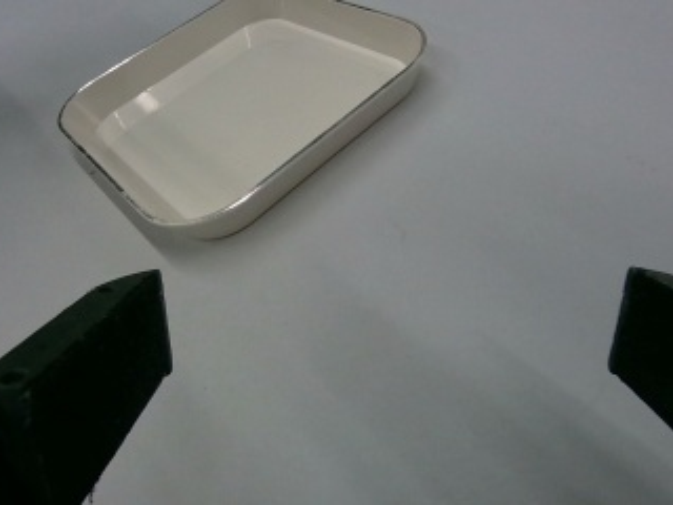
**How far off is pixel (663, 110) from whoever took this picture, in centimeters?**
17.2

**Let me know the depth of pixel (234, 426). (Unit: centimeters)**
13.5

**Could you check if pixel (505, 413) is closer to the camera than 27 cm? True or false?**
True

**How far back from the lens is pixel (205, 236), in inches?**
6.9

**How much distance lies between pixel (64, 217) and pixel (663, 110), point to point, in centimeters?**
25.8

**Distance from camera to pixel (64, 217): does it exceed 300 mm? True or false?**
False

